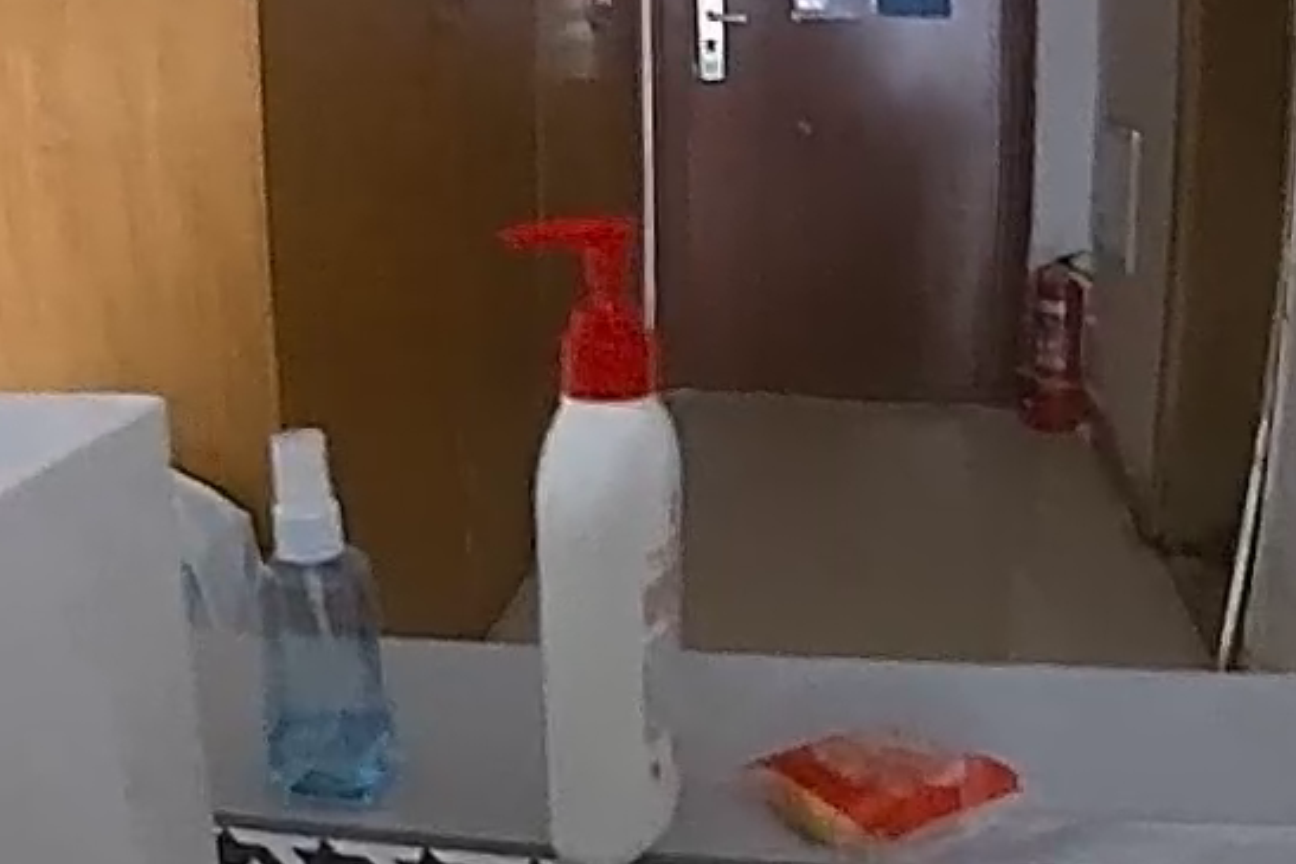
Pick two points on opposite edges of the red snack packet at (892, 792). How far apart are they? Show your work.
True size ≈ 8.4 cm
Opposite edges: (764, 792), (1017, 792)
Size in the image = 1017 - 764 = 253 px
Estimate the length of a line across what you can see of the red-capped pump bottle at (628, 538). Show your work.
True size ≈ 4.5 cm
Opposite edges: (533, 546), (682, 535)
Size in the image = sqrt((682 - 533)^2 + (546 - 535)^2) = 149 px
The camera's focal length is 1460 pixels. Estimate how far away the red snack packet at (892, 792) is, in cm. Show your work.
Distance from the camera = focal length * true size / size in the image = 1460 * 8.4 / 253 = 48.5 cm
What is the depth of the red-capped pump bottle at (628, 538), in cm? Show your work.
Distance from the camera = focal length * true size / size in the image = 1460 * 4.5 / 149 = 44.1 cm
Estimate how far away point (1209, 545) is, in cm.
278.0
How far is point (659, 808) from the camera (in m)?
0.463
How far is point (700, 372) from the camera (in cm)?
402.5
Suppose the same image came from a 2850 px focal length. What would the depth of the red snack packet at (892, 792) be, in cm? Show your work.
Distance from the camera = focal length * true size / size in the image = 2850 * 8.4 / 253 = 94.6 cm
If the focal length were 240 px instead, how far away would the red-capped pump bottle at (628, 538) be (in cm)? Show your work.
Distance from the camera = focal length * true size / size in the image = 240 * 4.5 / 149 = 7.2 cm
